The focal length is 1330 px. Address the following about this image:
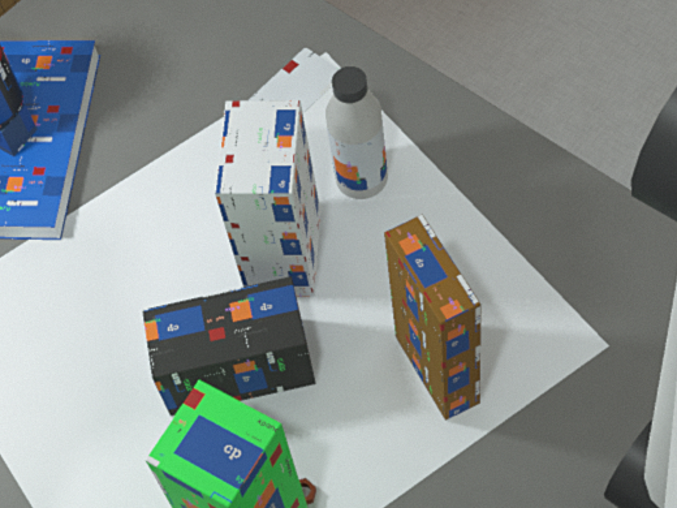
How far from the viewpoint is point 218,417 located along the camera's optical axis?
36.16 inches

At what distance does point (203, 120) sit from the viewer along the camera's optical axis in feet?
4.31

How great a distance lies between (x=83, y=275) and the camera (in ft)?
4.05

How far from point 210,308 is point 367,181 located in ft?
0.68

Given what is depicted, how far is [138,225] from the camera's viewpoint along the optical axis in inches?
49.47

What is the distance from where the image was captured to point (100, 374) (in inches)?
46.49

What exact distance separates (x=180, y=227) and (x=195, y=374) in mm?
202

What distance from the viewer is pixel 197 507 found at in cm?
93.9

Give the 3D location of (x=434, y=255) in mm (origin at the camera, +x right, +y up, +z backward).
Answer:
(71, -1, -1006)

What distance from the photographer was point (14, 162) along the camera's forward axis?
127.7 centimetres

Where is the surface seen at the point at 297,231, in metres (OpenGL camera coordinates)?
(-0.034, 0.019, -1.103)

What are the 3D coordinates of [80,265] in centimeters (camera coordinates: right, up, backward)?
(-24.3, -1.1, -124.0)

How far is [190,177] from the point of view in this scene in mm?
1279

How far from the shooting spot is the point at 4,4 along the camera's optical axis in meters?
1.45
